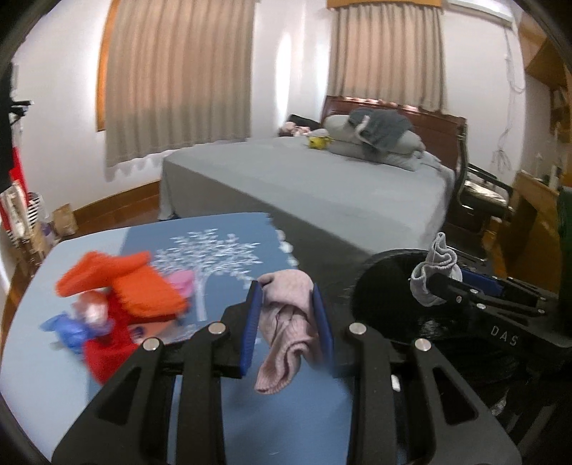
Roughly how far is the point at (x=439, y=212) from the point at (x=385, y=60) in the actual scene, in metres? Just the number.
1.98
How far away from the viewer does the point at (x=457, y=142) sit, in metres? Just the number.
1.55
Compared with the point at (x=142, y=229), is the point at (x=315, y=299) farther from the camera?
No.
